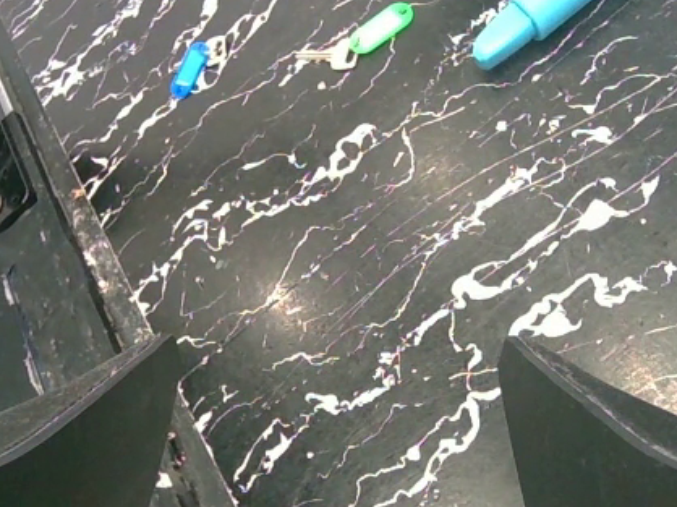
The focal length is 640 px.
(1) To line up with the green key seen at [381, 29], should the gripper head left or head right?
Solution: Right
(2) Straight-line from the fingertips, is the metal key seen at [340, 59] further than 100 mm away?
Solution: Yes
